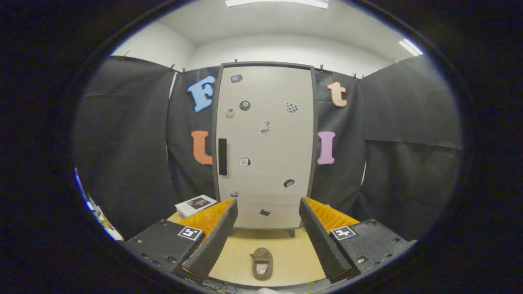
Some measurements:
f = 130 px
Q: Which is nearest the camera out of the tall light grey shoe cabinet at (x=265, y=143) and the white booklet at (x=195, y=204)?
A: tall light grey shoe cabinet
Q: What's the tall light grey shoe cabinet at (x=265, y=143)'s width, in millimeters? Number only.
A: 339
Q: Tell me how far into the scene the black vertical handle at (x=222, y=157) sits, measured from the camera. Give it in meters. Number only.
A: 0.442
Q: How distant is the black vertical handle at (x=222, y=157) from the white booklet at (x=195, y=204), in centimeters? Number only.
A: 51.8
